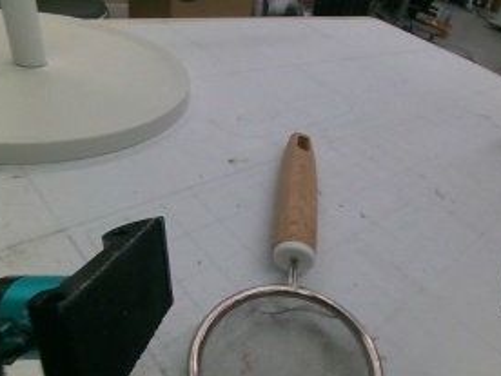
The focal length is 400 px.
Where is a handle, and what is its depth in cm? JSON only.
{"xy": [294, 235], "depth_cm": 18.6}
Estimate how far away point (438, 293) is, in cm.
20.7
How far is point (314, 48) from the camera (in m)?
0.47
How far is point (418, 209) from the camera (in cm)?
26.3
